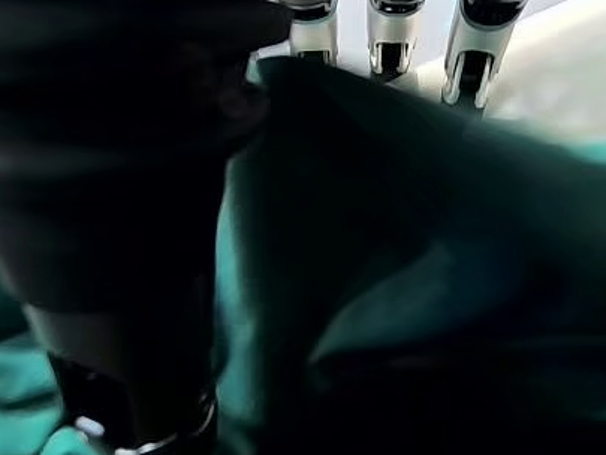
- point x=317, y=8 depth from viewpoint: 13.0 centimetres
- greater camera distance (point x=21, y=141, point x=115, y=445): Point x=115, y=445
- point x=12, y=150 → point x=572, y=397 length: 13.3 centimetres
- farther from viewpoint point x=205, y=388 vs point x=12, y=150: Point x=205, y=388
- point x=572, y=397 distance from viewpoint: 12.0 centimetres
